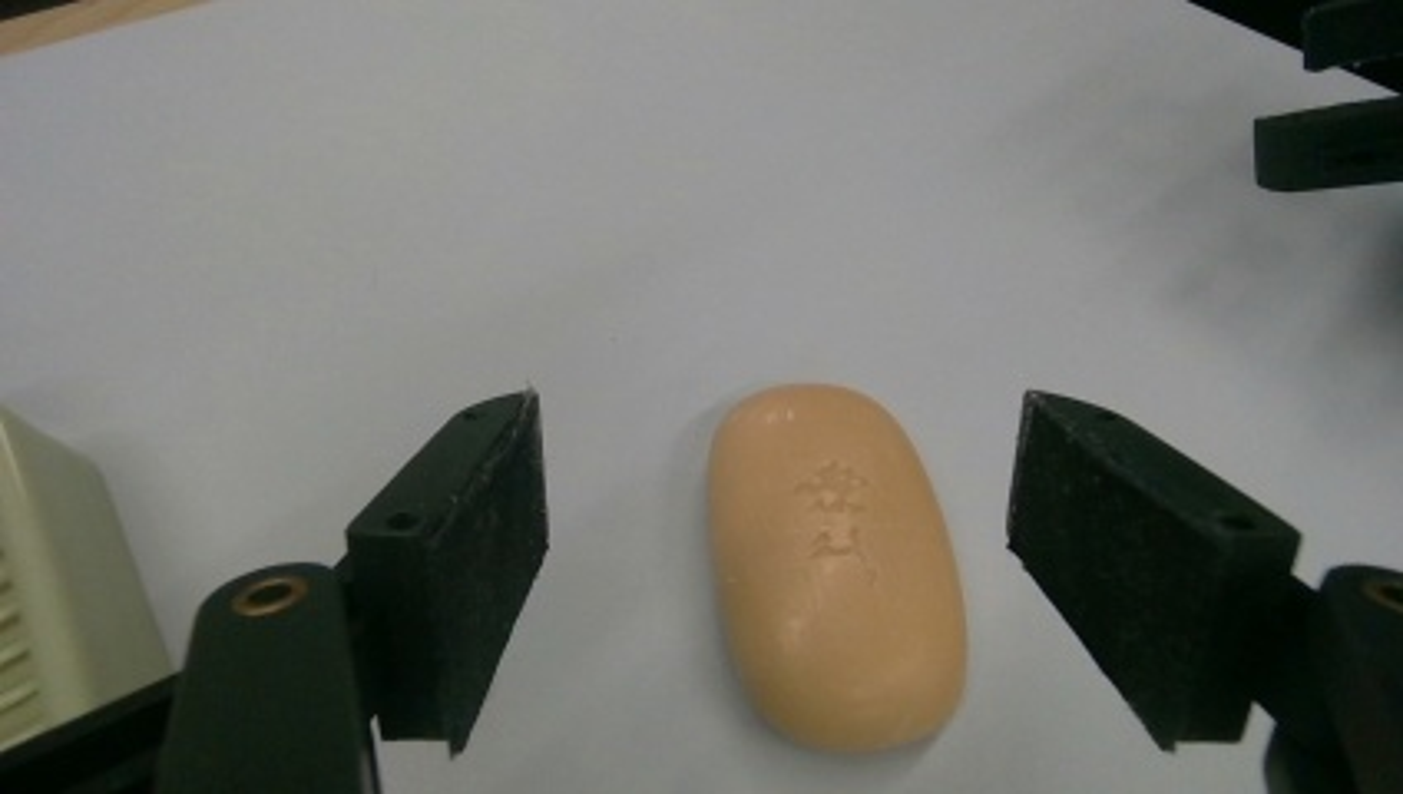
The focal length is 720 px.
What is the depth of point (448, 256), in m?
0.241
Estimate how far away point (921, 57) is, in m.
0.326
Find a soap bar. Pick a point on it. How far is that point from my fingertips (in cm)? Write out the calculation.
Where the fingertips would meet: at (763, 445), depth: about 11.4 cm
Soap bar: at (835, 570), depth: about 16.1 cm
Ahead = object depth - fingertip depth = 16.1 - 11.4 = 4.7 cm
Right of the fingertips: about 2.0 cm
Down from the fingertips: about 3.1 cm
Straight-line distance = sqrt(ahead^2 + right^2 + down^2) = sqrt(4.7^2 + 2.0^2 + 3.1^2) = 6.0 cm
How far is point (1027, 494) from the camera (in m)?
0.097
